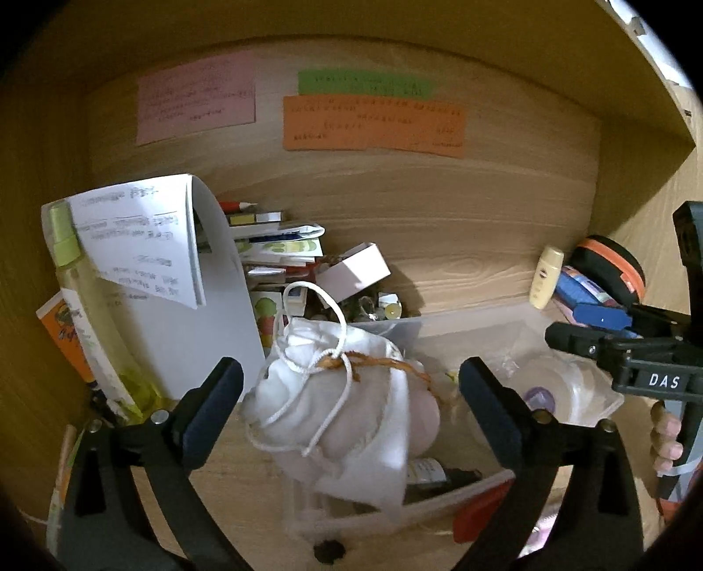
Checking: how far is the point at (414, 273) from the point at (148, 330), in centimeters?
31.1
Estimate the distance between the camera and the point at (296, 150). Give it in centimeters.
25.5
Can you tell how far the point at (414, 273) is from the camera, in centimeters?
34.8
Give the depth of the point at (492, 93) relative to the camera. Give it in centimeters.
24.2
